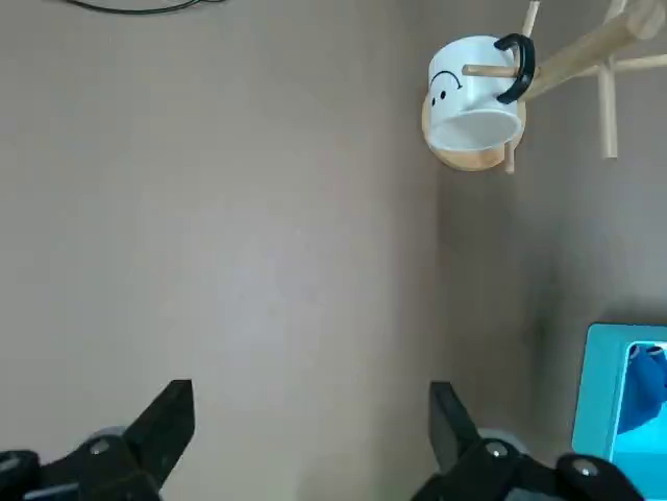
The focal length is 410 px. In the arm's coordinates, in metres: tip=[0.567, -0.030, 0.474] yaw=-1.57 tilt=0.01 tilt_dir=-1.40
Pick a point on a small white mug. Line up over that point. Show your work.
Small white mug: at (475, 94)
Spot straight below the gripper: (332, 250)
Gap right in the picture: about 0.144 m
Gap up in the picture: about 0.177 m
Picture right, in the arm's axes = (cos(yaw), sin(yaw)) = (cos(-1.57), sin(-1.57)) = (0.001, -1.000)
Picture up, in the arm's axes = (-sin(yaw), cos(yaw)) = (1.000, 0.001)
Move = gap right * picture right + gap up * picture up = 0.144 * (0.001, -1.000) + 0.177 * (1.000, 0.001) = (0.177, -0.144) m
Goal = tip + move = (0.567, -0.030) + (0.177, -0.144) = (0.744, -0.174) m
Distance to move = sqrt(0.177^2 + (-0.144)^2) = 0.228 m
Already lined up (within 0.02 m)? 0.228 >= 0.02, so no
